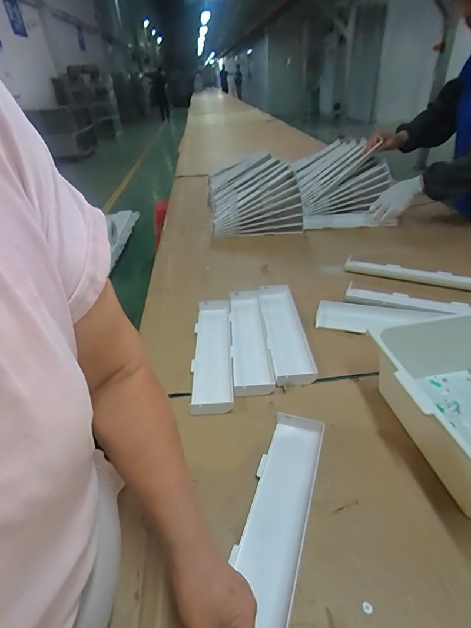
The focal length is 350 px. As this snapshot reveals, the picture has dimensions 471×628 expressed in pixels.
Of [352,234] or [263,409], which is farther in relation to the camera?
[352,234]

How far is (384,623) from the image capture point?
0.357m

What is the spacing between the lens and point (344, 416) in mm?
576

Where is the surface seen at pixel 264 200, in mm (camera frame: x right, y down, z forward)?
(100, -395, 1218)

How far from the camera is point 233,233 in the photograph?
126.3 centimetres

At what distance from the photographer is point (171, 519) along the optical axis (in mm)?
333

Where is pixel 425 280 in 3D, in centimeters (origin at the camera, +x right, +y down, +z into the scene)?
(48.7, -8.5, 89.4)

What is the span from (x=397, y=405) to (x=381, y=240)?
2.385 ft

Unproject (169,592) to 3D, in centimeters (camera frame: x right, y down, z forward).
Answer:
(-7.4, 30.9, 38.8)

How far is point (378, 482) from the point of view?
0.479m

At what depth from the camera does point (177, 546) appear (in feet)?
1.087

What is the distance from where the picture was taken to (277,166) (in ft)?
4.501

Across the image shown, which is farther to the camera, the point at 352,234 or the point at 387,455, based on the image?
the point at 352,234

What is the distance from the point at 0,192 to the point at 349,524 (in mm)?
494

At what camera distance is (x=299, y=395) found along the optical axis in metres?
0.620

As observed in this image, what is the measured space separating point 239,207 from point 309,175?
63.1 cm

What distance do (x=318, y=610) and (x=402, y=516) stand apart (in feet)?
0.504

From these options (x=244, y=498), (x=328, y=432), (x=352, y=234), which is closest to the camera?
(x=244, y=498)

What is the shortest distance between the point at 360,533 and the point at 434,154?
137.5 cm

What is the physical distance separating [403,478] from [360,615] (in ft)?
0.588

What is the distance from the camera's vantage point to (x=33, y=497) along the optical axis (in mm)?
190

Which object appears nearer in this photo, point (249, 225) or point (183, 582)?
point (183, 582)

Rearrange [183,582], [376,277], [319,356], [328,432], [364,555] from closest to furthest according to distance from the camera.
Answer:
[183,582]
[364,555]
[328,432]
[319,356]
[376,277]
